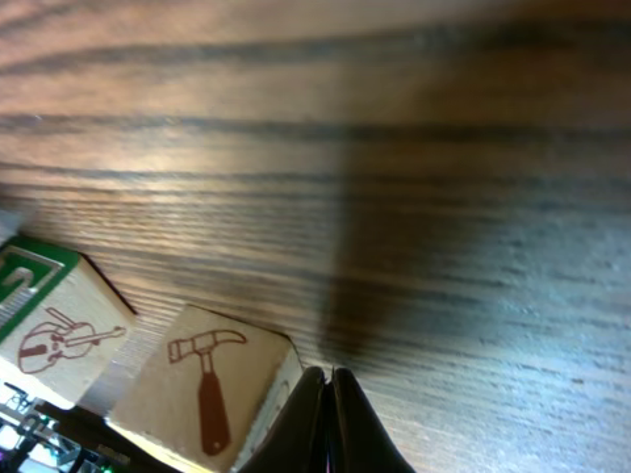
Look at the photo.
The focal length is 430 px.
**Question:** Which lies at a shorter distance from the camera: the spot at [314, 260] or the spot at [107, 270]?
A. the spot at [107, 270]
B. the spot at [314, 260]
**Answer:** B

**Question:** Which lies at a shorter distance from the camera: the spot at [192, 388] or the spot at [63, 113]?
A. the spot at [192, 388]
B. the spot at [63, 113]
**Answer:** B

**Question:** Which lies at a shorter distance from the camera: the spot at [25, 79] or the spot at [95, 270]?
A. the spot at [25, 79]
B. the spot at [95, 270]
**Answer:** A

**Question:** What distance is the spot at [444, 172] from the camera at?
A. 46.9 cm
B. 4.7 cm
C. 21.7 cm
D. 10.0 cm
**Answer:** B

